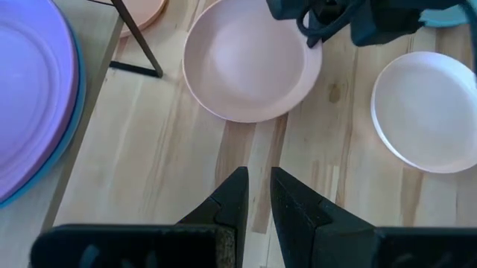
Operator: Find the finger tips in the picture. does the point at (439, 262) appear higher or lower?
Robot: lower
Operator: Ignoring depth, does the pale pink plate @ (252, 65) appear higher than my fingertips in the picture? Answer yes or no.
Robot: yes
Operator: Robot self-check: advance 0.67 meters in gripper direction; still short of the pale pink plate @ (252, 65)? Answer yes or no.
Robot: no
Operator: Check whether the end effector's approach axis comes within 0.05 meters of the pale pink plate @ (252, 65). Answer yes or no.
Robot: yes
